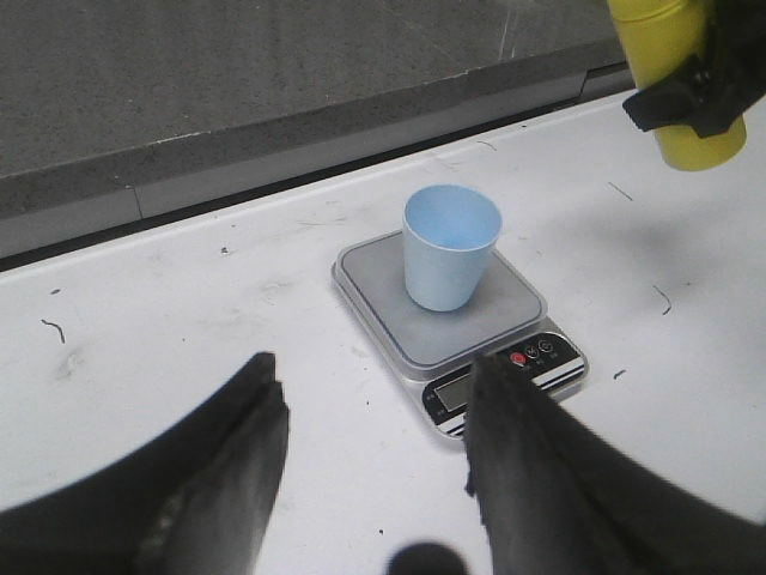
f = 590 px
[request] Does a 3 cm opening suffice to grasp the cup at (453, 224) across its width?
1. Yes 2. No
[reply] 2
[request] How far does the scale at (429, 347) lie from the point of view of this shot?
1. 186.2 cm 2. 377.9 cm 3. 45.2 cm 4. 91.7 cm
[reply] 3
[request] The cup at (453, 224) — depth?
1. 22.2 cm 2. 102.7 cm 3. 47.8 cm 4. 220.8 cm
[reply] 3
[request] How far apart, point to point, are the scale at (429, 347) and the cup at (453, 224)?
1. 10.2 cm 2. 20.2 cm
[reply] 1
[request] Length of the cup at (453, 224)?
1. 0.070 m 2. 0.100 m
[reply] 2
